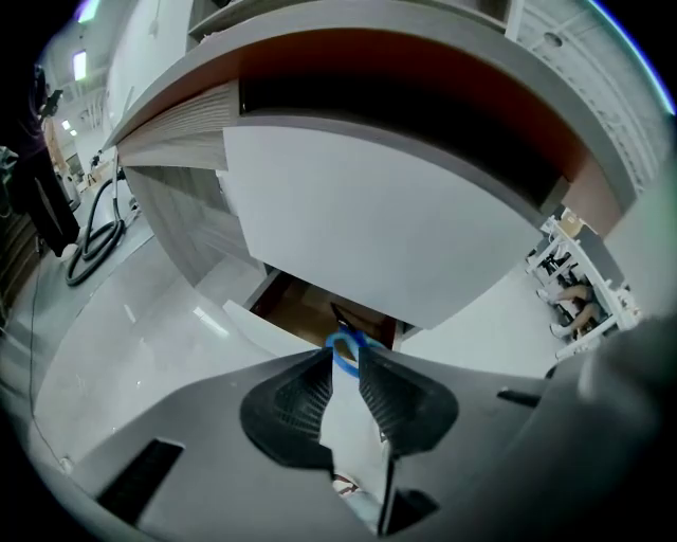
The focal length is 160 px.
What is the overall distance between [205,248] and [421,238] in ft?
3.001

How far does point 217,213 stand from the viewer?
550 millimetres

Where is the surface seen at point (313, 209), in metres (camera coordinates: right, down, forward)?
(-0.016, -0.036, 0.090)

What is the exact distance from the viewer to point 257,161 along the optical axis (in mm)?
78

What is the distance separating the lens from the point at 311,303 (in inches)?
9.90

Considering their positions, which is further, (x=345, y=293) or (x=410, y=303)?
(x=345, y=293)

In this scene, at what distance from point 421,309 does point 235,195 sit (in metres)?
0.170

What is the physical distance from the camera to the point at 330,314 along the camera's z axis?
245 mm

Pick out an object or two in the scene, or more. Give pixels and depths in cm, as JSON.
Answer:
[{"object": "drawer", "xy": [260, 321], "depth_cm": 14.0}]

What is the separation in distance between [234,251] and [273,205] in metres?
0.511

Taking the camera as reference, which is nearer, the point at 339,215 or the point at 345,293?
the point at 339,215

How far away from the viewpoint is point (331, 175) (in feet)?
0.238

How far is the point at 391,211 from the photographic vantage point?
75 millimetres

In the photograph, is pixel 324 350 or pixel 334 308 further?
pixel 334 308

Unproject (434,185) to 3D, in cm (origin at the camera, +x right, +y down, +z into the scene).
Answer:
(4.1, -3.7, 5.9)

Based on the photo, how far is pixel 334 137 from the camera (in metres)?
0.059

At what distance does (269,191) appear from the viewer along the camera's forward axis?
0.091 metres

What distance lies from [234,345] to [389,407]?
0.702 m
